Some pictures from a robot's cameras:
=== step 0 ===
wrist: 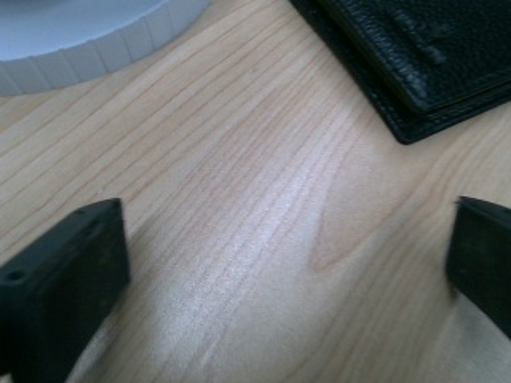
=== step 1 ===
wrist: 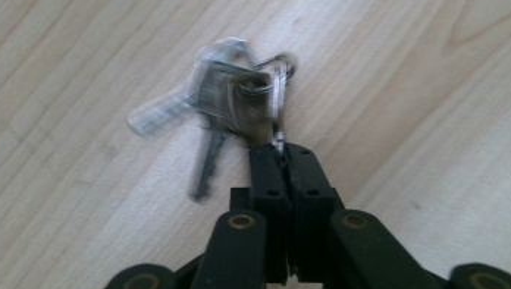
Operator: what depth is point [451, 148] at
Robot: It's about 5 inches away.
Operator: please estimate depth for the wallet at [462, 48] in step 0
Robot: 5 inches, roughly.
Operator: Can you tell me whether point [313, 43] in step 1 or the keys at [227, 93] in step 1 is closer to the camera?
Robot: The keys at [227, 93] in step 1 is nearer.
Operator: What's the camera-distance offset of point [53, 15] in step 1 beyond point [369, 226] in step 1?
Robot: 2 inches behind.
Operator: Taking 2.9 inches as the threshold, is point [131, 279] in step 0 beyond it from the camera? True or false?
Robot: true
